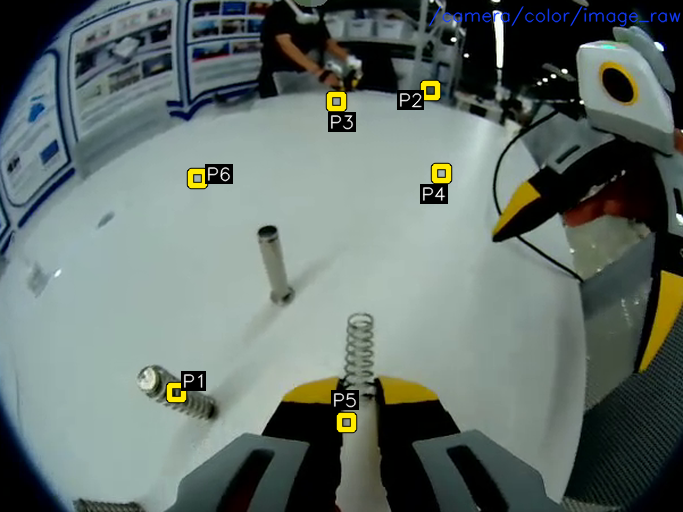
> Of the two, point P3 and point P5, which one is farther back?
Point P3, by depth.
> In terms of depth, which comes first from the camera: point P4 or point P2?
Point P4 is closest.
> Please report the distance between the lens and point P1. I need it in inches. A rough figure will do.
Estimated at 3 inches.
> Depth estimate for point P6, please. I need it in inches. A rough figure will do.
12 inches from the camera.
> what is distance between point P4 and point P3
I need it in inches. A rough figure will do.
It's about 28 inches.
